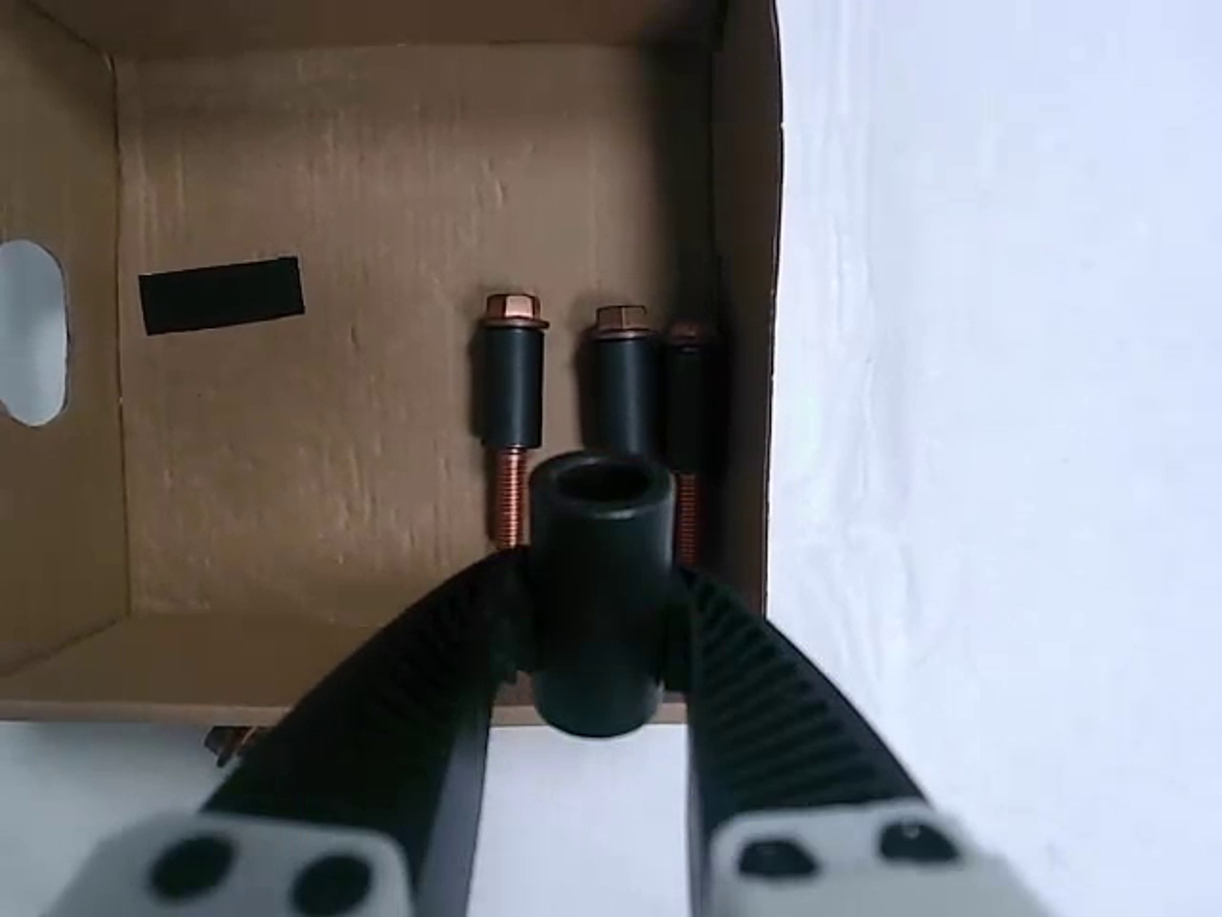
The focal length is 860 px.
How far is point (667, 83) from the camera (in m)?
0.24
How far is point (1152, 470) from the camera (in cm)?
24.7
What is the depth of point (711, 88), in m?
0.24
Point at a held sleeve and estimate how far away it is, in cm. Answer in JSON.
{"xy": [602, 516], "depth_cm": 11.6}
